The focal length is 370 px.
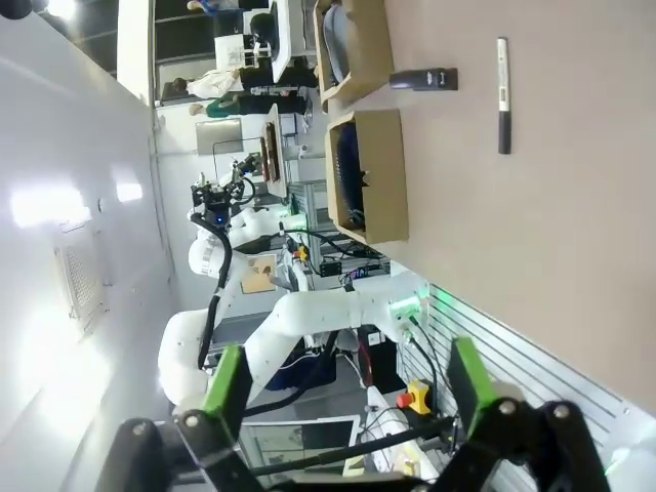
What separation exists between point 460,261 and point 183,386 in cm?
74.5

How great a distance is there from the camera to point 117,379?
3.017 metres

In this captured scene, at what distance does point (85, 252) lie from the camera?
2.838 meters

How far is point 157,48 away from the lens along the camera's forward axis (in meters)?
4.943

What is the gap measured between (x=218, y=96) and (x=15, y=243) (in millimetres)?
3187

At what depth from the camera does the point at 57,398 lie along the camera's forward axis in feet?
6.439

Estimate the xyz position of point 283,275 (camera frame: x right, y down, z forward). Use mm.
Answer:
(-457, 222, 3682)

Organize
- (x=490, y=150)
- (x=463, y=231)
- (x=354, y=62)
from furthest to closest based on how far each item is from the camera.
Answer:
(x=354, y=62)
(x=463, y=231)
(x=490, y=150)

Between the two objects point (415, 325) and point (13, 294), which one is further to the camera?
point (13, 294)

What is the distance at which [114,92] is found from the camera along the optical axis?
384.5cm

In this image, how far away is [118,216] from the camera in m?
3.794

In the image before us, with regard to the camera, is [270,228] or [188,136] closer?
[270,228]

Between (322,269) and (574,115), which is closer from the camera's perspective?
(574,115)

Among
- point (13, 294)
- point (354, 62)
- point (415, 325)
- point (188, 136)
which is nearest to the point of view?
point (354, 62)

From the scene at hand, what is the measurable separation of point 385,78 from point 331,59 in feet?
0.458

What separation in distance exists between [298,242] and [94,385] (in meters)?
2.143

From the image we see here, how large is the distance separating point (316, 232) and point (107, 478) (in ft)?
7.811

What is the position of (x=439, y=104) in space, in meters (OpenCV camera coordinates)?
(0.163, -0.220, 0.497)

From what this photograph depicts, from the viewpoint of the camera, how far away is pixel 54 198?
7.738ft

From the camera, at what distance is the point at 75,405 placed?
2.170 metres

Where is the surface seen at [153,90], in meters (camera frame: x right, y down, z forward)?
(-2.927, -2.709, 5.253)

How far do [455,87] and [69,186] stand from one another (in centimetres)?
330.4

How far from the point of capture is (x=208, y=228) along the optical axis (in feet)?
3.307
